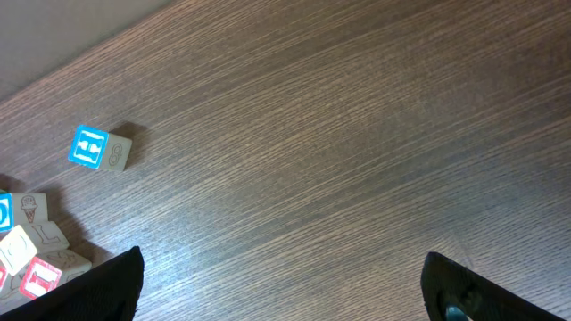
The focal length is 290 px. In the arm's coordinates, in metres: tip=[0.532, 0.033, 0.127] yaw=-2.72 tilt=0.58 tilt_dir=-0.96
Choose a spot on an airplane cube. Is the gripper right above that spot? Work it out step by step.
Airplane cube: pixel (34, 239)
Where the gripper would land: (304, 228)
Error right in the image: about -0.216 m
Error up in the image: about -0.010 m
Image right, in the arm's axes = (cos(yaw), sin(yaw)) = (cos(-2.72), sin(-2.72)) = (-0.912, -0.409)
Image up, in the arm's axes = (-sin(yaw), cos(yaw)) = (0.409, -0.912)
Move = error right * image right + error up * image up = -0.216 * (-0.912, -0.409) + (-0.010) * (0.409, -0.912) = (0.193, 0.097) m
Target = tip + move = (0.532, 0.033) + (0.193, 0.097) = (0.725, 0.130) m
Distance to move = sqrt(0.193^2 + 0.097^2) = 0.216 m
Lined up (within 0.02 m)? 0.216 >= 0.02, so no
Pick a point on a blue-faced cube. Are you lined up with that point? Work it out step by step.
Blue-faced cube: pixel (100, 150)
Where the gripper would land: (304, 228)
Error right in the image: about -0.159 m
Error up in the image: about 0.060 m
Image right, in the arm's axes = (cos(yaw), sin(yaw)) = (cos(-2.72), sin(-2.72)) = (-0.912, -0.409)
Image up, in the arm's axes = (-sin(yaw), cos(yaw)) = (0.409, -0.912)
Move = error right * image right + error up * image up = -0.159 * (-0.912, -0.409) + 0.060 * (0.409, -0.912) = (0.170, 0.010) m
Target = tip + move = (0.532, 0.033) + (0.170, 0.010) = (0.702, 0.043) m
Distance to move = sqrt(0.170^2 + 0.010^2) = 0.170 m
Lined up (within 0.02 m)? 0.170 >= 0.02, so no
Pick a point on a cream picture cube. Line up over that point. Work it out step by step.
Cream picture cube: pixel (56, 267)
Where the gripper would land: (304, 228)
Error right in the image: about -0.192 m
Error up in the image: about -0.031 m
Image right, in the arm's axes = (cos(yaw), sin(yaw)) = (cos(-2.72), sin(-2.72)) = (-0.912, -0.409)
Image up, in the arm's axes = (-sin(yaw), cos(yaw)) = (0.409, -0.912)
Move = error right * image right + error up * image up = -0.192 * (-0.912, -0.409) + (-0.031) * (0.409, -0.912) = (0.162, 0.107) m
Target = tip + move = (0.532, 0.033) + (0.162, 0.107) = (0.694, 0.140) m
Distance to move = sqrt(0.162^2 + 0.107^2) = 0.194 m
Already lined up (within 0.02 m)? 0.194 >= 0.02, so no
